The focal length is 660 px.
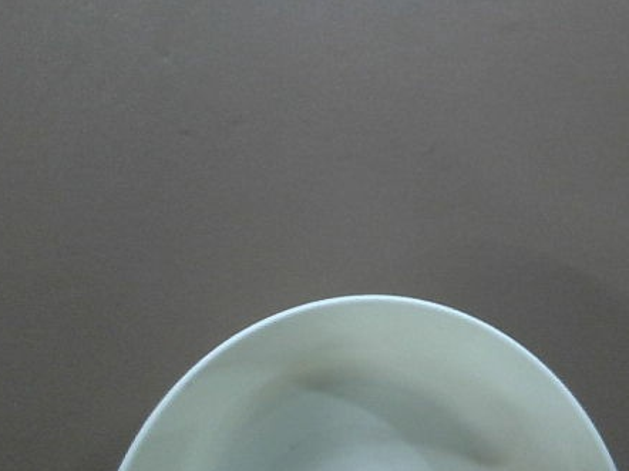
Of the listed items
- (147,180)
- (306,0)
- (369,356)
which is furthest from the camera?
(306,0)

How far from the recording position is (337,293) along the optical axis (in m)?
0.21

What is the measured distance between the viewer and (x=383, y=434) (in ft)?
0.65

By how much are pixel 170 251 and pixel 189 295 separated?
0.01 meters

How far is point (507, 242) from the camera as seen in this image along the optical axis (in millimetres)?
218

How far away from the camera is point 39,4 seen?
0.751 ft

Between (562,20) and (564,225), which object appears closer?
(564,225)

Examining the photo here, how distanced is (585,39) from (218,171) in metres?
0.15

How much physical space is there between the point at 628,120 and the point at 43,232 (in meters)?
0.20

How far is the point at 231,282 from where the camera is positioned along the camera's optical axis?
8.17 inches

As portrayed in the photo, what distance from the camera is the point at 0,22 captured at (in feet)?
0.74

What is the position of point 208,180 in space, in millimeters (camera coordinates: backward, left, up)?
(-216, 34, 18)

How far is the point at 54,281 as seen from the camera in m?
0.20

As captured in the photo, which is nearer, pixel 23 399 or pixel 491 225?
pixel 23 399

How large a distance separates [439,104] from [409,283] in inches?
2.59

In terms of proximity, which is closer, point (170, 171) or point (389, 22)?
point (170, 171)

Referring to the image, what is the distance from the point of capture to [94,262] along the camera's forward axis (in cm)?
20.6

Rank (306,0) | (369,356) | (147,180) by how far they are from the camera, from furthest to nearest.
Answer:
(306,0) > (147,180) > (369,356)

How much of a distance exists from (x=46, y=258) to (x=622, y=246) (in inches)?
7.33

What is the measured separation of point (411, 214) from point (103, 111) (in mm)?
106

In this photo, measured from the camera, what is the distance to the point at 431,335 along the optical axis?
6.92 inches

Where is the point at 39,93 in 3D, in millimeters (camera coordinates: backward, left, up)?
(-220, 88, 46)

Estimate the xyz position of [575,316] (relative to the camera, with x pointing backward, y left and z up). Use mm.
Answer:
(-212, -86, -27)
